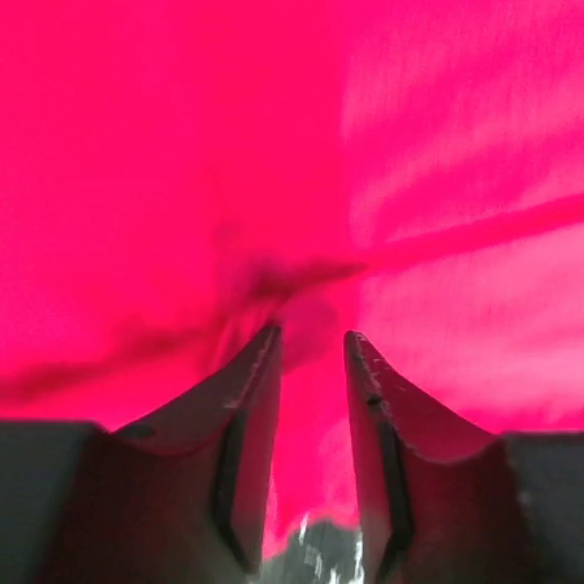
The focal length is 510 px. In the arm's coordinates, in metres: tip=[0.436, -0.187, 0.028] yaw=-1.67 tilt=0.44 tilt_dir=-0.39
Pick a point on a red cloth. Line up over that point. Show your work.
Red cloth: pixel (462, 161)
Where the gripper would land: (309, 333)
Gap right in the image ~ 0.040 m
Gap up in the image ~ 0.051 m
Image right, in the arm's axes = (cos(yaw), sin(yaw)) = (cos(-1.67), sin(-1.67)) = (-0.099, -0.995)
Image up, in the arm's axes = (-sin(yaw), cos(yaw)) = (0.995, -0.099)
Move = gap right * image right + gap up * image up = 0.040 * (-0.099, -0.995) + 0.051 * (0.995, -0.099) = (0.047, -0.045) m
New position = tip + move = (0.436, -0.187) + (0.047, -0.045) = (0.483, -0.232) m
Length of the move = sqrt(0.047**2 + (-0.045)**2) = 0.065 m
Lined up before the move (within 0.02 m)? 0.065 >= 0.02, so no
